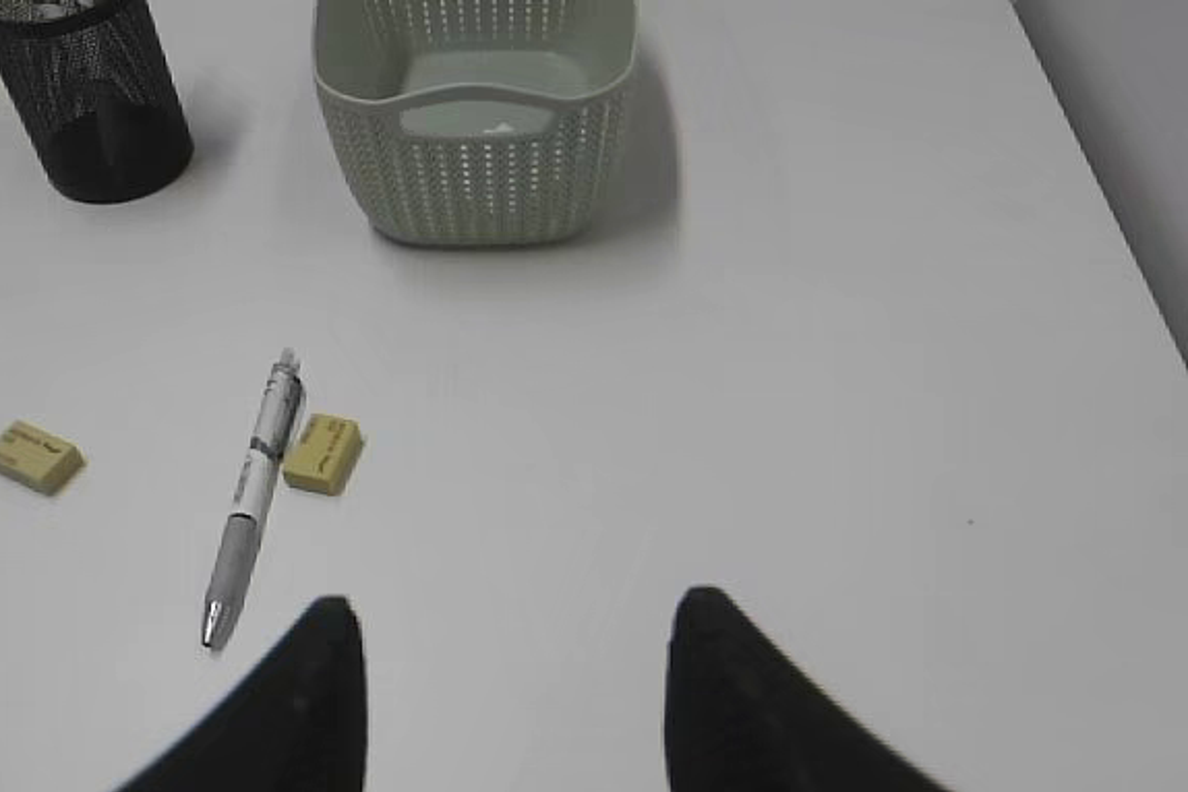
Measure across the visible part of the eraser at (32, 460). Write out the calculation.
Real size ≈ 2.2 cm
Edge pixels: (23, 482), (45, 433)
Size in the image = √((45 − 23)² + (482 − 433)²) = 54 px
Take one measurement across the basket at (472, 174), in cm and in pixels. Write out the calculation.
Real size ≈ 13.0 cm
Edge pixels: (328, 123), (624, 123)
Size in the image = 624 − 328 = 296 px
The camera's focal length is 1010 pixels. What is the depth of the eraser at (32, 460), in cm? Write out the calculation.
Depth = focal length × real size ÷ size in the image = 1010 × 2.2 ÷ 54 = 41.1 cm
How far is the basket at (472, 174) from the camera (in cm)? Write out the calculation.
Depth = focal length × real size ÷ size in the image = 1010 × 13.0 ÷ 296 = 44.4 cm
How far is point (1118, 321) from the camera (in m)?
0.459
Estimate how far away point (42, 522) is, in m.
0.404
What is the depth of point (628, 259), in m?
0.492
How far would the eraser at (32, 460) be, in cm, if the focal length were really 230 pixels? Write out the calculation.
Depth = focal length × real size ÷ size in the image = 230 × 2.2 ÷ 54 = 9.4 cm
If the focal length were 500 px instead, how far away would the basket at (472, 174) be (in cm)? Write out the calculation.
Depth = focal length × real size ÷ size in the image = 500 × 13.0 ÷ 296 = 22.0 cm
